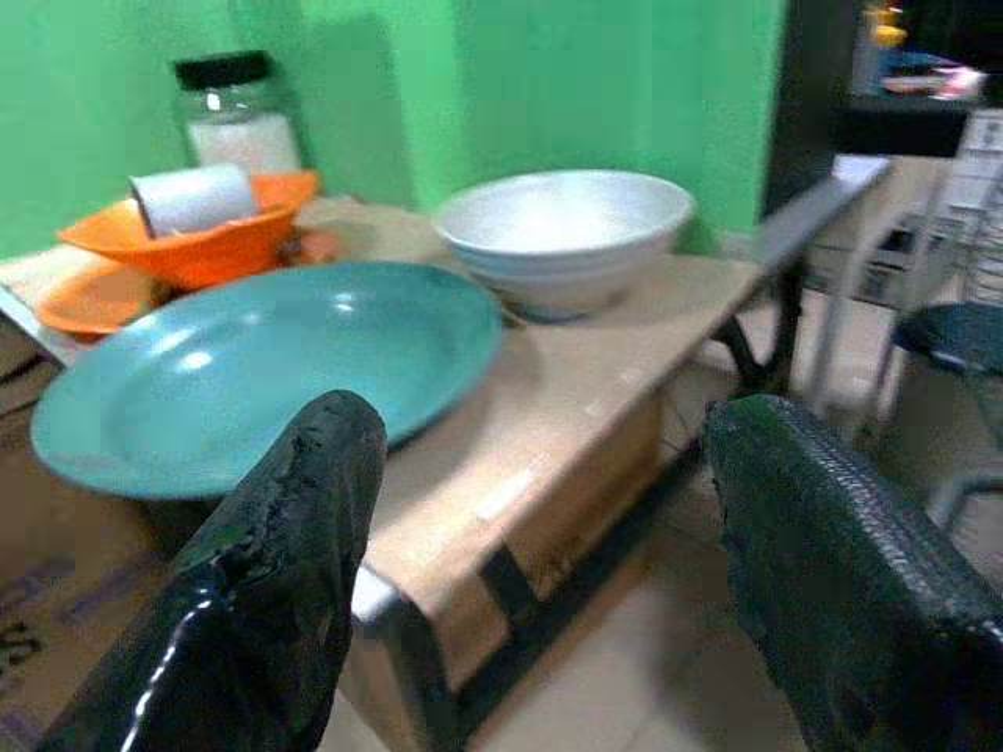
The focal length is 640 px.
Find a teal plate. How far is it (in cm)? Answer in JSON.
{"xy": [173, 408], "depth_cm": 32.8}
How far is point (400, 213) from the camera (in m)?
0.622
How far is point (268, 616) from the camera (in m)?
0.061
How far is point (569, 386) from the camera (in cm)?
32.5
